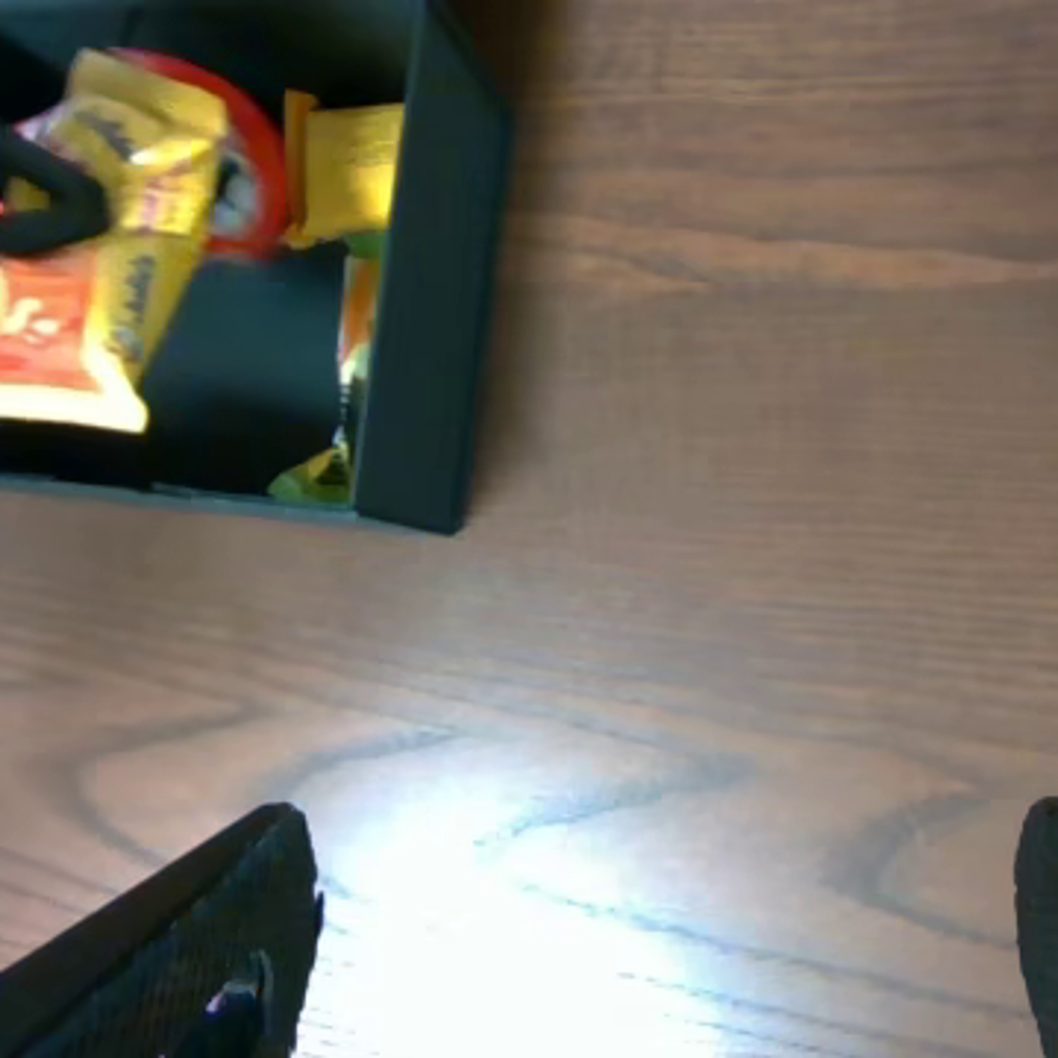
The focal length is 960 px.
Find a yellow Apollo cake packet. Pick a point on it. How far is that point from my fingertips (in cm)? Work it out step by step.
Where the fingertips would meet: at (650, 875), depth ≈ 9.5 cm
Yellow Apollo cake packet: at (77, 307), depth ≈ 27.3 cm
Forward = object depth - fingertip depth = 27.3 - 9.5 = 17.8 cm
Right of the fingertips ≈ -16.6 cm
Down from the fingertips ≈ -9.8 cm
Distance = √(forward² + right² + down²) = √(17.8² + (-16.6)² + (-9.8)²) = 26.2 cm
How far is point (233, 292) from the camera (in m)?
0.411
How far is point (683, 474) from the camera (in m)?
0.366
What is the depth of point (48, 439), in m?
0.412
